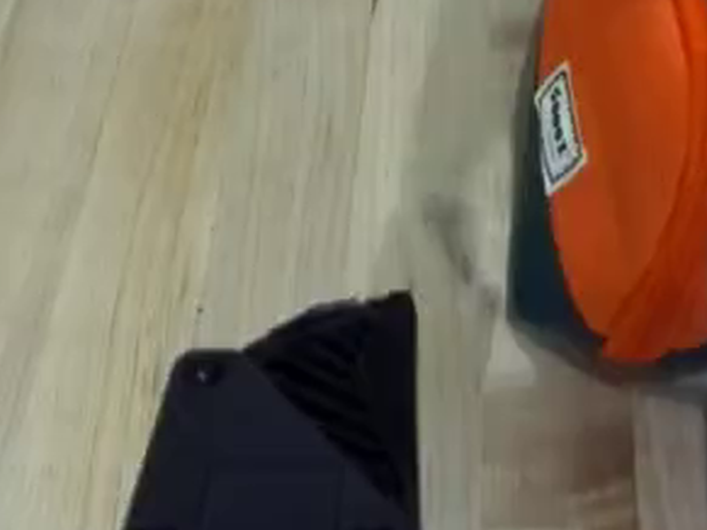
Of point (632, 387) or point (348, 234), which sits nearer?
point (632, 387)

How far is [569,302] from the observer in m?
0.257

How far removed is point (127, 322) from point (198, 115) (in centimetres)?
8.2

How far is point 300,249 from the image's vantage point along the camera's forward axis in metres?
0.295

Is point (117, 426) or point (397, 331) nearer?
point (397, 331)

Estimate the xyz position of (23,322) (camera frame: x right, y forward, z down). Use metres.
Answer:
(-0.103, 0.287, 0.018)

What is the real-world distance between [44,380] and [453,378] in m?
0.124

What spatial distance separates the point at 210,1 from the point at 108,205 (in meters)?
0.096

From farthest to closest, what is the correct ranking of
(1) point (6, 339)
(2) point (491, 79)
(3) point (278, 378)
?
1. (2) point (491, 79)
2. (1) point (6, 339)
3. (3) point (278, 378)

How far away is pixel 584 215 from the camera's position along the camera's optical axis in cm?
25.0

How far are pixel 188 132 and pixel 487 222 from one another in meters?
0.111

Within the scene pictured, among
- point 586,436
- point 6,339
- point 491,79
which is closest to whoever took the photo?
point 586,436

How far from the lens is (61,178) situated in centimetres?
31.1

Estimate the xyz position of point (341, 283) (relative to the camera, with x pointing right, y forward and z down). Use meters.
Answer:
(-0.004, 0.289, 0.006)

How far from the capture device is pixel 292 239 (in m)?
0.297

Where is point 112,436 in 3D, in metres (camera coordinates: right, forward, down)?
(-0.070, 0.268, 0.050)

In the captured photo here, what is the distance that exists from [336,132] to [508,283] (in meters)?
0.084

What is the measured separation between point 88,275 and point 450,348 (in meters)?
0.119

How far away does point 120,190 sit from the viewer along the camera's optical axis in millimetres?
308

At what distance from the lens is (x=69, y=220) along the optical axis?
303 millimetres

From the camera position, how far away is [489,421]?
0.870 ft

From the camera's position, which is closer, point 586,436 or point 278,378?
point 278,378

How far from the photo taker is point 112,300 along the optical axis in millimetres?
289
